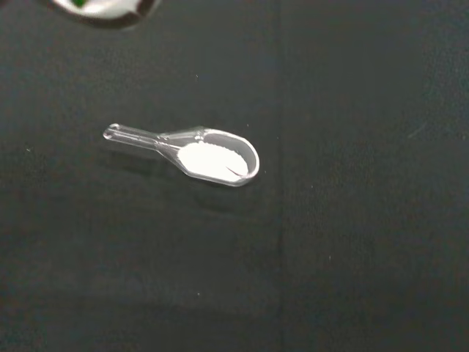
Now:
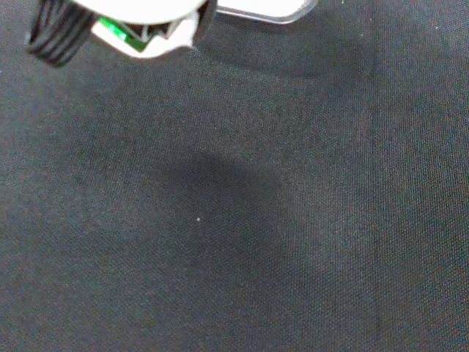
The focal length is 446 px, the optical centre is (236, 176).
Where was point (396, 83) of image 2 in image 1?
[294, 215]
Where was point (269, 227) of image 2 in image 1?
[234, 295]
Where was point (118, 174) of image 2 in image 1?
[158, 269]
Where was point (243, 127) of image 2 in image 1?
[219, 241]
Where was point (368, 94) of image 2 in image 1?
[281, 222]
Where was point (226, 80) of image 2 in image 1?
[209, 214]
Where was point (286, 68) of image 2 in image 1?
[240, 207]
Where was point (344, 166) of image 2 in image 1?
[269, 261]
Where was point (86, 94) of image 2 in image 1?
[137, 224]
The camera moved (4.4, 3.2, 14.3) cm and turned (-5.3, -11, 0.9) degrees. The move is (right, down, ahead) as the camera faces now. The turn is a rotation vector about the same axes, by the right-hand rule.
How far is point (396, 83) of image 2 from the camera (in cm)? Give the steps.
In image 1: (294, 215)
Lens distortion: small
With the camera's turn undone = (294, 215) rotated by (5.3, 11, -0.9) degrees = (384, 173)
Disparity in y = 173 - 83 = 90 px
Pixels from centre = 173 - 176 = -3 px
Depth = (focal length × move down - pixels from centre × move ahead) / disparity = (446 × 3.2 - (-3) × 14.3) / 90 = (1427.2 - (-42.9)) / 90 = 1470.1 / 90 = 16.3 cm
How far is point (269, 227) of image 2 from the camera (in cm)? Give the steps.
In image 1: (234, 295)
Lens distortion: small
With the camera's turn undone = (234, 295) rotated by (5.3, 11, -0.9) degrees = (321, 253)
Disparity in x = 321 - 269 = 52 px
Pixels from centre = 321 - 236 = 85 px
Depth = (focal length × move right - pixels from centre × move ahead) / disparity = (446 × 4.4 - 85 × 14.3) / 52 = (1962.4 - 1215.5) / 52 = 746.9 / 52 = 14.4 cm
